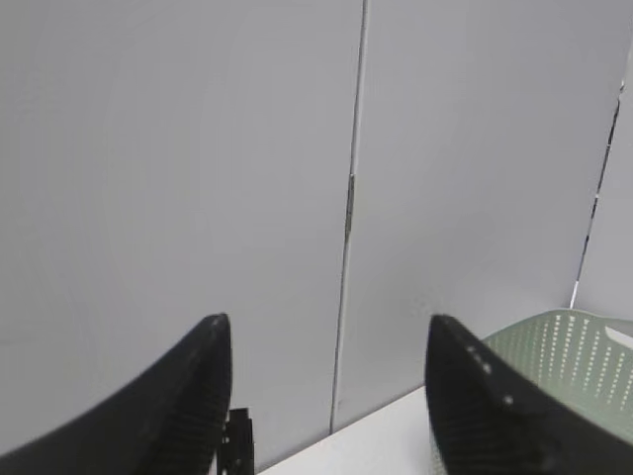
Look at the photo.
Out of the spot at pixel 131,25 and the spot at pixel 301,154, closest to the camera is the spot at pixel 131,25.
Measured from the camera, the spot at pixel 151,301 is 280 mm away.
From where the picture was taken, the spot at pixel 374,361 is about 434 mm away.
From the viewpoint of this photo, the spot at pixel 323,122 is 320 mm away.
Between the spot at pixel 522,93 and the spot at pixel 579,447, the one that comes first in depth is the spot at pixel 579,447.
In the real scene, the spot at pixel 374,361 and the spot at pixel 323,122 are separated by 227 mm, point to point.
